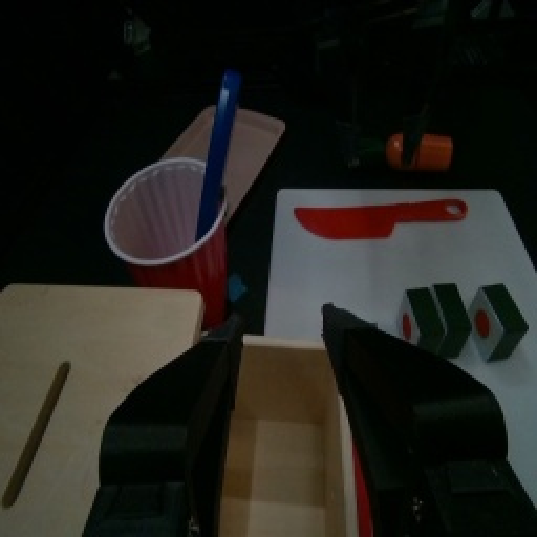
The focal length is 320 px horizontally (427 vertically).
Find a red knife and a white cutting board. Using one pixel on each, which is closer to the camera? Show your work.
Red knife: at (368, 221), depth ≈ 36.3 cm
White cutting board: at (370, 277), depth ≈ 32.3 cm
Comparison: 32.3 < 36.3
Closer to the camera: white cutting board
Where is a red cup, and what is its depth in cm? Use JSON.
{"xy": [152, 221], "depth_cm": 28.7}
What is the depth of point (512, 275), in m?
0.31
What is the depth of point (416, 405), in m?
0.07
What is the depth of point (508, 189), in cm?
37.4
